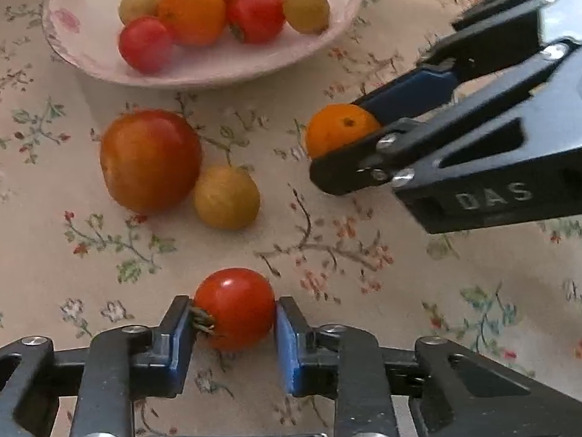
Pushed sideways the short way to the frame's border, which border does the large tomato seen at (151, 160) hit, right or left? left
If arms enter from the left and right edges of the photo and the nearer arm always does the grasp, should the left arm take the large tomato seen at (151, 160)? yes
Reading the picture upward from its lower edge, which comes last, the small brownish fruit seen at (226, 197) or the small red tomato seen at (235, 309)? the small brownish fruit
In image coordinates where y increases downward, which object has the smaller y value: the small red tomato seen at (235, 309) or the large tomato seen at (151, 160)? the large tomato
